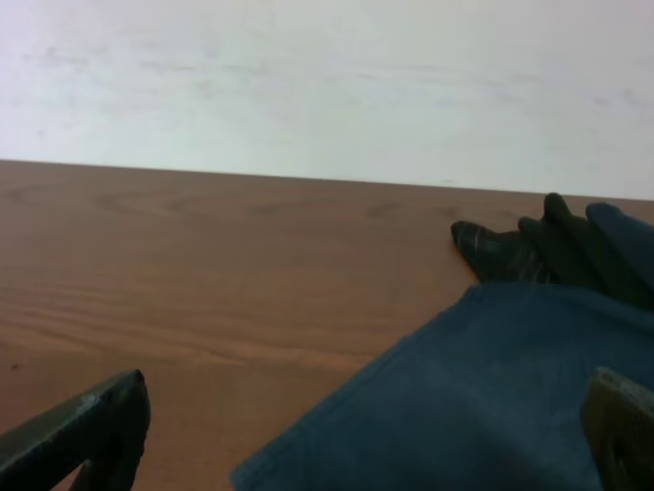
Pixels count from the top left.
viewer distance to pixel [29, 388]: 308 millimetres
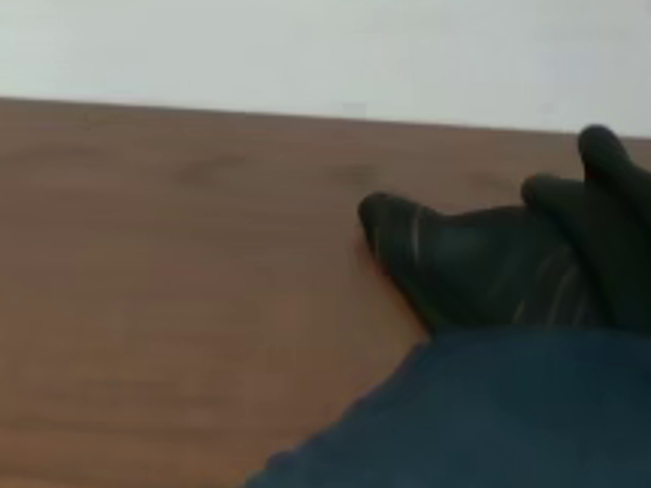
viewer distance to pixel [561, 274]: 439 millimetres
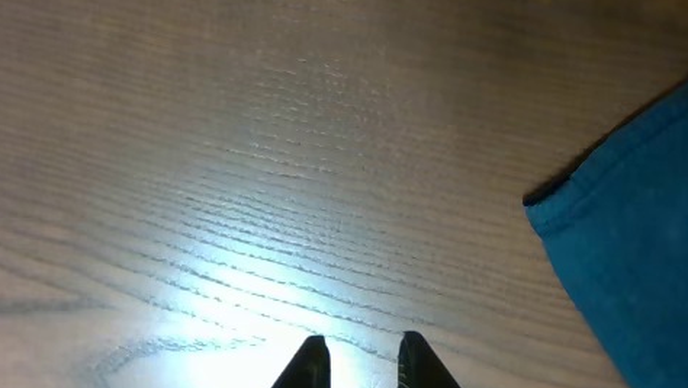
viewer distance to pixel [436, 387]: 72 millimetres
